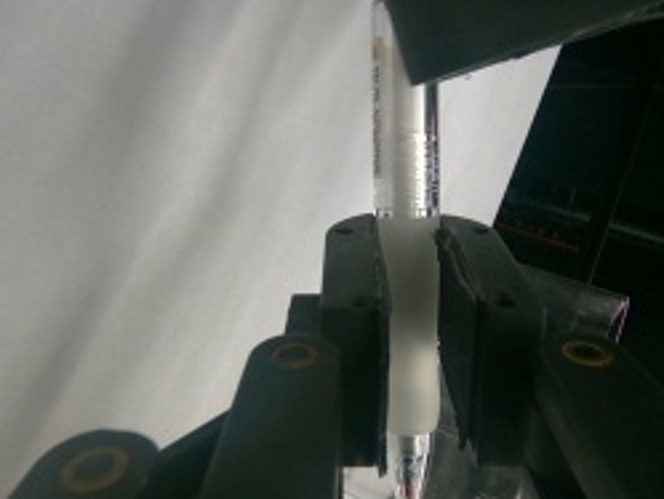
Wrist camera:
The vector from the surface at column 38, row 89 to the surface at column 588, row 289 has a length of 10 inches.
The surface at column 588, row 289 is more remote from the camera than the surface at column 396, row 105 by 7 inches.
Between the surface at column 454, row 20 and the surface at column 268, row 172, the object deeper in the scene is the surface at column 268, row 172.
